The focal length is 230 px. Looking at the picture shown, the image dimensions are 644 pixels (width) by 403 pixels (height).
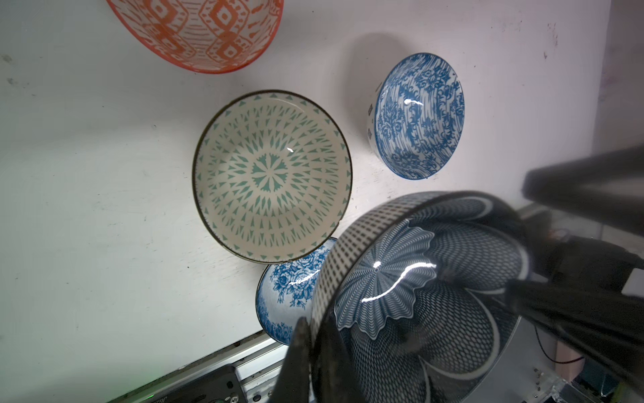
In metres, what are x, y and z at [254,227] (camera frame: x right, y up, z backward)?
(-0.054, -0.023, -0.192)

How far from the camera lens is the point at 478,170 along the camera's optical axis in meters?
0.359

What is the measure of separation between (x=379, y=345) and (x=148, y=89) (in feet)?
0.859

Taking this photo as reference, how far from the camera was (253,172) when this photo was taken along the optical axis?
0.662 ft

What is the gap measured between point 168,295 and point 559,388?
3.301 ft

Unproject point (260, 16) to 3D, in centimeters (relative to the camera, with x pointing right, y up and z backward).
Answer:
(-4.9, 14.7, -19.3)

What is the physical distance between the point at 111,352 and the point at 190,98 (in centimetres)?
25.5

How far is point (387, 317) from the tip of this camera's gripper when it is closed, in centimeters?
7.1

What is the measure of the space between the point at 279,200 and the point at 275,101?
3.41 inches

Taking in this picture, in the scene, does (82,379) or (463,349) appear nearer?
(463,349)

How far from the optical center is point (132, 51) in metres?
0.191

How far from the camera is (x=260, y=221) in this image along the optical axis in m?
0.201

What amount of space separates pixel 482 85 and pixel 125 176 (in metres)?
0.451

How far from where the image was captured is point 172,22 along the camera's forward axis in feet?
0.605

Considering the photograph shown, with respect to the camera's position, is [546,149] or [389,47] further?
[546,149]

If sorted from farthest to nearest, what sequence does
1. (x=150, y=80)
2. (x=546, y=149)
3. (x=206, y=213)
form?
(x=546, y=149) > (x=150, y=80) > (x=206, y=213)

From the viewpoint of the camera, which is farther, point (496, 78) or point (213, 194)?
point (496, 78)

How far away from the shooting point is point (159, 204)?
0.220 meters

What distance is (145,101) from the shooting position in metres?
0.200

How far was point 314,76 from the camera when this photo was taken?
244 mm

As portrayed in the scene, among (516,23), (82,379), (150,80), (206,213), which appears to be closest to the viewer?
(206,213)

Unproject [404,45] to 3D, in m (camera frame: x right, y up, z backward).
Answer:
(0.104, 0.173, -0.272)

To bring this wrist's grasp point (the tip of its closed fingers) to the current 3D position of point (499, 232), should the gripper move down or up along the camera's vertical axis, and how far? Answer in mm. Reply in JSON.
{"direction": "up", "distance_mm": 35}

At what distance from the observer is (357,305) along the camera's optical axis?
142 mm

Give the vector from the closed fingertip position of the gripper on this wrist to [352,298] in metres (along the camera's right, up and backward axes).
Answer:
(0.021, -0.007, -0.044)

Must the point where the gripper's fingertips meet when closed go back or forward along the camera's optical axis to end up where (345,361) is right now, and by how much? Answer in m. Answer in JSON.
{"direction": "back", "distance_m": 0.026}

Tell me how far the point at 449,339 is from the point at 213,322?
0.804 ft
